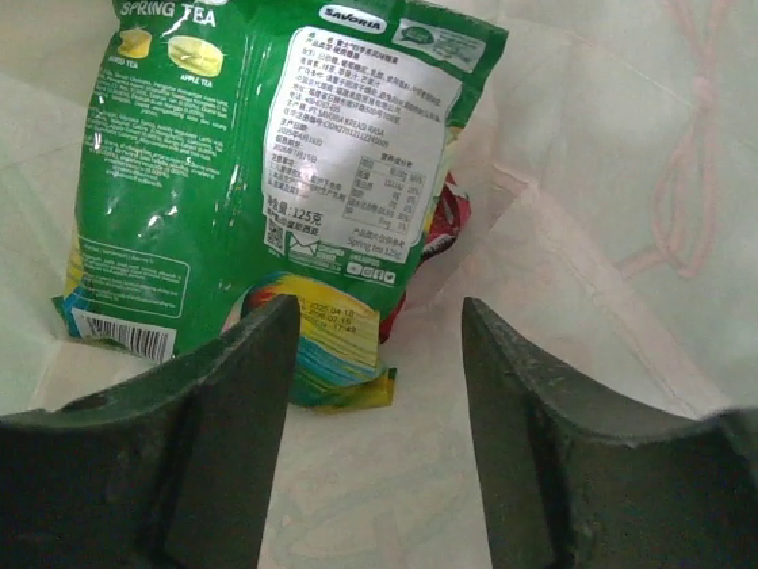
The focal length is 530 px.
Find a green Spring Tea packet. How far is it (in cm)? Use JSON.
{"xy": [267, 149], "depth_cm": 17.6}
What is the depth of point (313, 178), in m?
0.175
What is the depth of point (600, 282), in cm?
21.8
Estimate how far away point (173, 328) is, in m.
0.185
